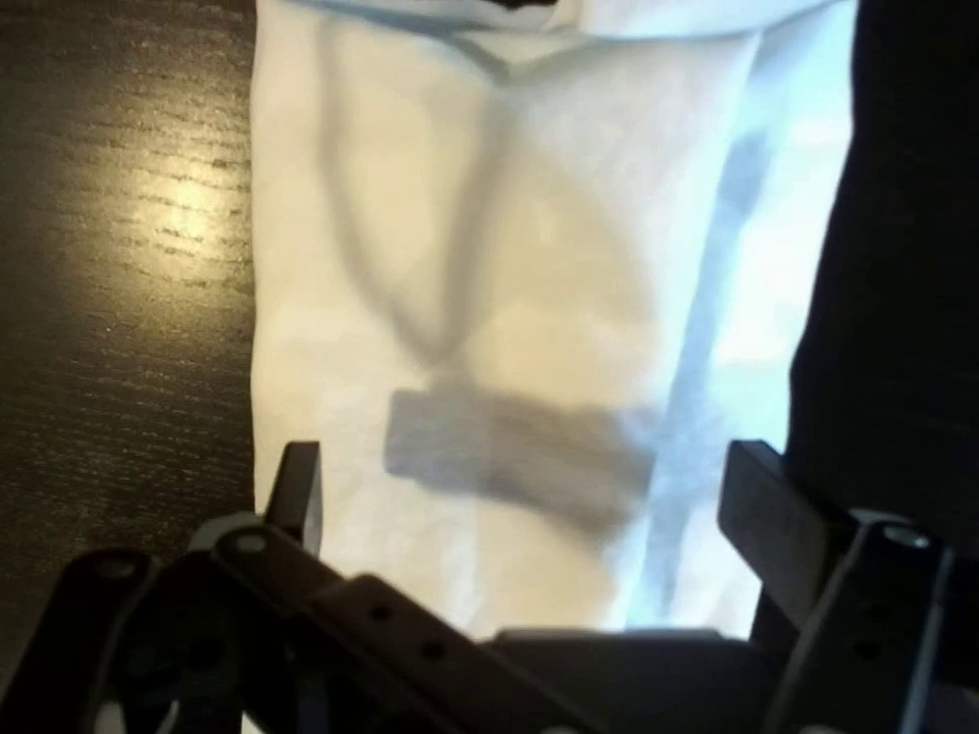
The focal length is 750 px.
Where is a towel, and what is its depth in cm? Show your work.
Position in the image: (547, 171)
Edge pixels: (257, 317), (804, 317)
Size in the image = 804 - 257 = 547 px
True size: about 14.4 cm
Depth = focal length * true size / size in the image = 750 * 14.4 / 547 = 19.7 cm
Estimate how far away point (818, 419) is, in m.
0.202
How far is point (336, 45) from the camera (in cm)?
18.8
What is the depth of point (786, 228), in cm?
18.2
